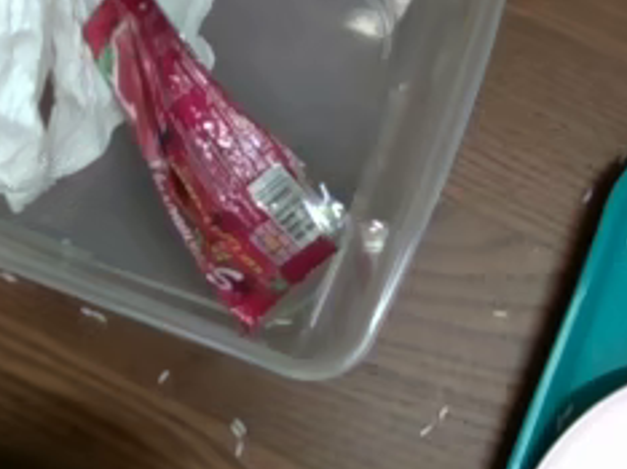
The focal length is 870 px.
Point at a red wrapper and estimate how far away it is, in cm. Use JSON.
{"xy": [253, 215], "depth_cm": 34.4}
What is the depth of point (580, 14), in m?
0.383
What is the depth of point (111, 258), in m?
0.358
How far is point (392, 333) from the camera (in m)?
0.358
